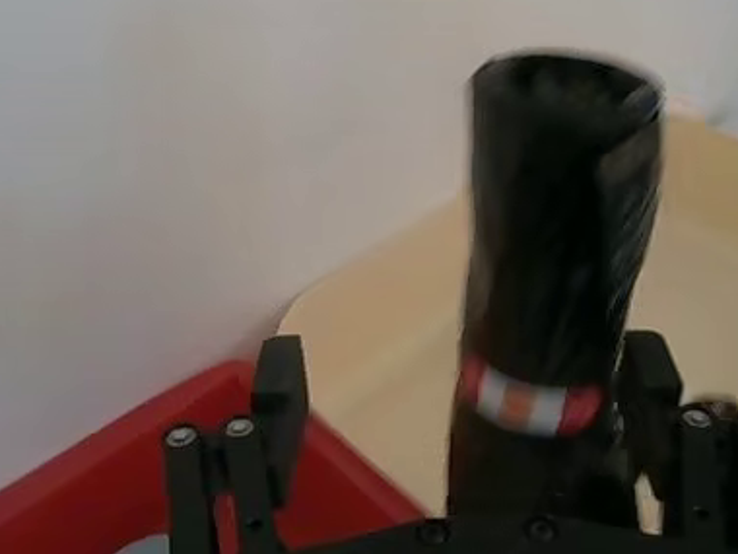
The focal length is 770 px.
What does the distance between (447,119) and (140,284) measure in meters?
0.19

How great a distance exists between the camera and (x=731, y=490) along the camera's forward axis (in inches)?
5.18

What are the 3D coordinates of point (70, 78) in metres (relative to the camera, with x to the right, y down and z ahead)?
(-0.103, -0.069, 0.279)

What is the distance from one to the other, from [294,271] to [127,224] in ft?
0.32

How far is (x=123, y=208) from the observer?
1.040ft

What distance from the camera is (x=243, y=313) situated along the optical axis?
38.7 cm

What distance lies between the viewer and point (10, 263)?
0.30 m

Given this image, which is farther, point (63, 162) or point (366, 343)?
point (366, 343)

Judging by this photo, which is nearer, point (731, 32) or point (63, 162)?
point (63, 162)

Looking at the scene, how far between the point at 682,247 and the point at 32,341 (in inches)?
16.64

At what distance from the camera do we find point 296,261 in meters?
0.40

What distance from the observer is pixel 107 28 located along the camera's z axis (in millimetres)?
279

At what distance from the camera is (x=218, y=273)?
0.36 metres

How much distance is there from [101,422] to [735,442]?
0.29m

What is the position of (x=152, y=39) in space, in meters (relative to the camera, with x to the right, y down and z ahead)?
(-0.079, -0.087, 0.292)

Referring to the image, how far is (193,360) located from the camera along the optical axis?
1.245ft

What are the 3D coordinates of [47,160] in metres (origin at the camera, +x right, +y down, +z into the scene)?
(-0.114, -0.042, 0.288)

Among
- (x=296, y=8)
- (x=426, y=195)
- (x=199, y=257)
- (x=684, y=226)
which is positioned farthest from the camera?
(x=684, y=226)

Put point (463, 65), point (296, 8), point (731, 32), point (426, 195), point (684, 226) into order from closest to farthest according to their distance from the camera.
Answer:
point (296, 8), point (463, 65), point (426, 195), point (684, 226), point (731, 32)

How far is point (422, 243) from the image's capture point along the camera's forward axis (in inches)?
17.74

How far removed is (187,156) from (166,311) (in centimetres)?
7.3

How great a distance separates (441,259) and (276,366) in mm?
314
